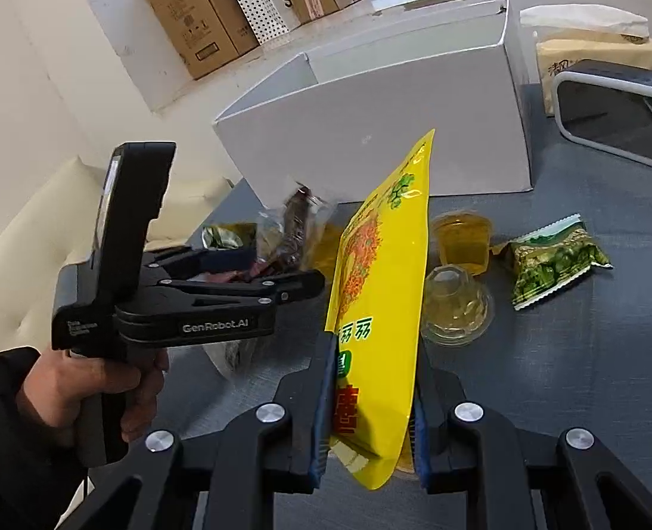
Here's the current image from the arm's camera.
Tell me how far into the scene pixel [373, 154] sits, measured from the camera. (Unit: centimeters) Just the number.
28.9
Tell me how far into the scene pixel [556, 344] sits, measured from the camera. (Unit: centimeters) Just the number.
16.5
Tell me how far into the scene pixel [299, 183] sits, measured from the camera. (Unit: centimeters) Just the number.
35.6
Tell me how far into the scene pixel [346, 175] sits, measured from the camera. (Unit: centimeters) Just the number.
32.0
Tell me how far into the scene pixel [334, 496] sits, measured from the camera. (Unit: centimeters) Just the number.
16.6
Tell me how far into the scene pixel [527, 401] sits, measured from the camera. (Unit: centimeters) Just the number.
15.4
